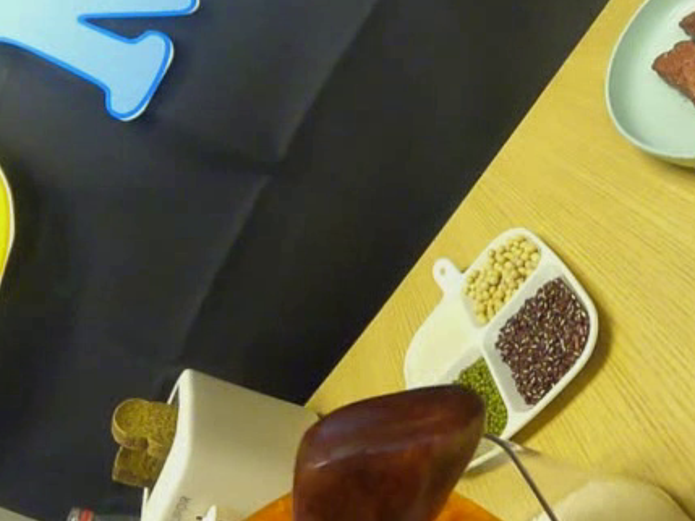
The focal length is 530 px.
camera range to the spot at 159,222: 578 mm
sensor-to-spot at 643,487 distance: 178 mm
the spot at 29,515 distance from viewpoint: 718 mm
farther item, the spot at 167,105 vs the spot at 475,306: The spot at 167,105
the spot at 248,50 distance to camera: 509 mm
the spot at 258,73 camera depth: 520 mm
